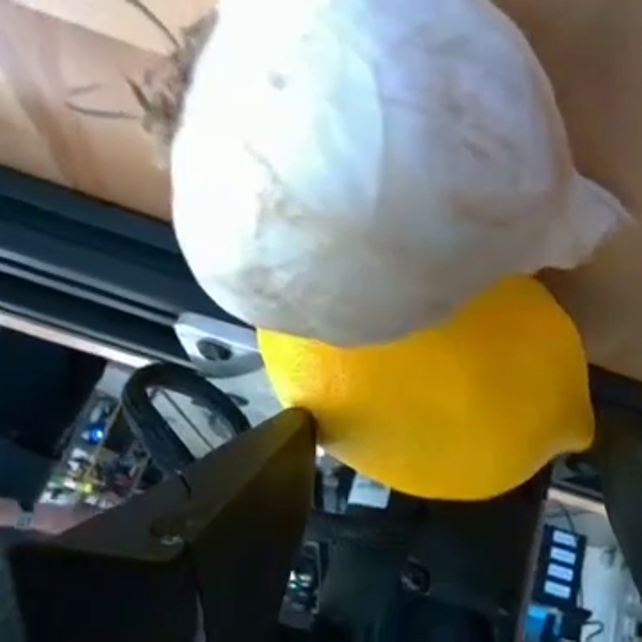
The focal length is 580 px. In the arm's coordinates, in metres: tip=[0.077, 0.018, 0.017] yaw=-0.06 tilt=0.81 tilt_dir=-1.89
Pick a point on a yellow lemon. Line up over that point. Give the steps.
Yellow lemon: at (441, 402)
Spot straight below the gripper: (502, 263)
Error right in the image ≈ -0.004 m
Error up in the image ≈ 0.018 m (measured parallel to the ground, though from here the point appears below the landing spot)
Image right, in the arm's axes = (cos(yaw), sin(yaw)) = (cos(-0.06), sin(-0.06)) = (0.998, -0.060)
Image up, in the arm's axes = (-sin(yaw), cos(yaw)) = (0.060, 0.998)
Move = error right · image right + error up · image up = -0.004 · (0.998, -0.060) + 0.018 · (0.060, 0.998) = (-0.003, 0.018) m
Goal = tip + move = (0.077, 0.018) + (-0.003, 0.018) = (0.074, 0.036) m
Distance to move = √((-0.003)² + 0.018²) = 0.018 m
Lined up to begin with (within 0.02 m)? 0.018 < 0.02, so yes
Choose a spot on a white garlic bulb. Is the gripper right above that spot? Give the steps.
White garlic bulb: at (370, 161)
Spot straight below the gripper: (502, 263)
Error right in the image ≈ -0.013 m
Error up in the image ≈ 0.069 m
Image right, in the arm's axes = (cos(yaw), sin(yaw)) = (cos(-0.06), sin(-0.06)) = (0.998, -0.060)
Image up, in the arm's axes = (-sin(yaw), cos(yaw)) = (0.060, 0.998)
Move = error right · image right + error up · image up = -0.013 · (0.998, -0.060) + 0.069 · (0.060, 0.998) = (-0.009, 0.070) m
Goal = tip + move = (0.077, 0.018) + (-0.009, 0.070) = (0.068, 0.088) m
Distance to move = √((-0.009)² + 0.070²) = 0.071 m
Lined up (within 0.02 m)? 0.071 ≥ 0.02, so no
